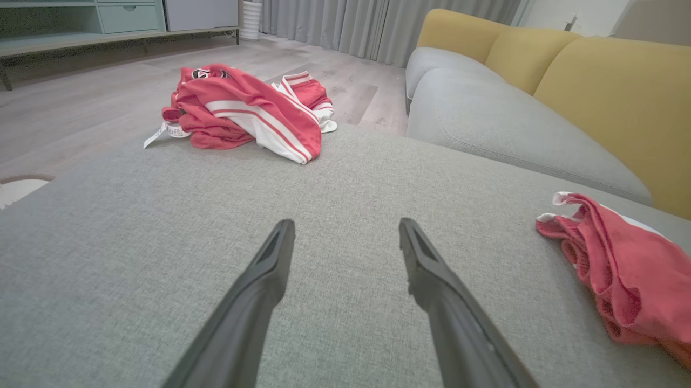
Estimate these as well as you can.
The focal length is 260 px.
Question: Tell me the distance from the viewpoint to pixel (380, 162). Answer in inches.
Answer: 13.1in, roughly.

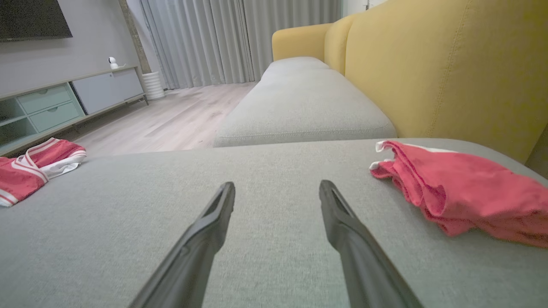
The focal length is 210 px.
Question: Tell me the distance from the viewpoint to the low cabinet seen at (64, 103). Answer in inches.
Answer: 69.6in, roughly.

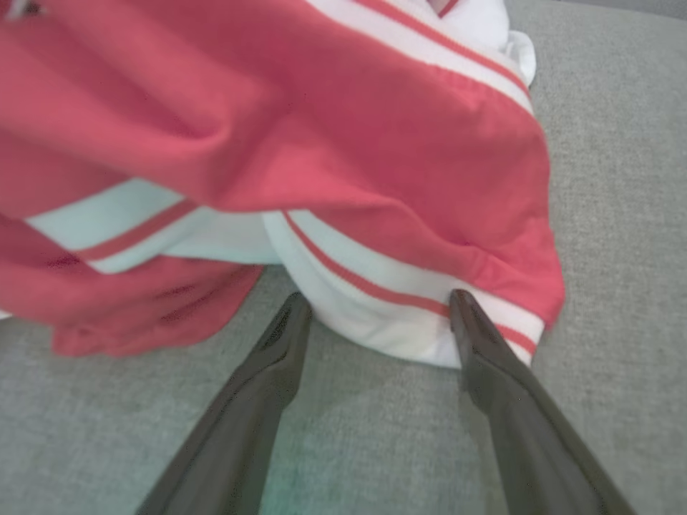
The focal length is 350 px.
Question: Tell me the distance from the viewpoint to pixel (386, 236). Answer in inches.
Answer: 3.3in, roughly.

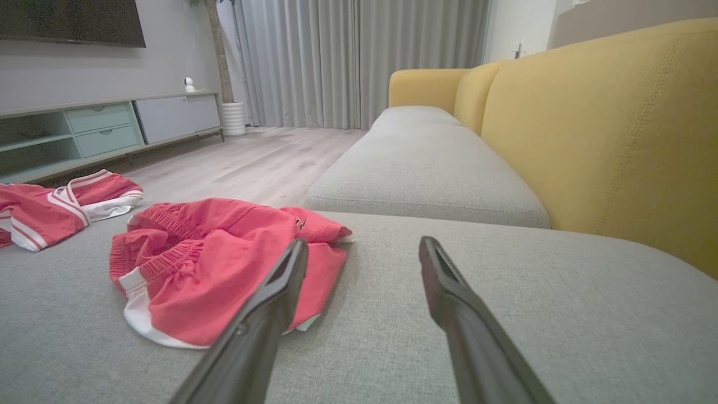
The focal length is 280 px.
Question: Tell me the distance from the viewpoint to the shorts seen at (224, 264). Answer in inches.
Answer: 9.5in, roughly.

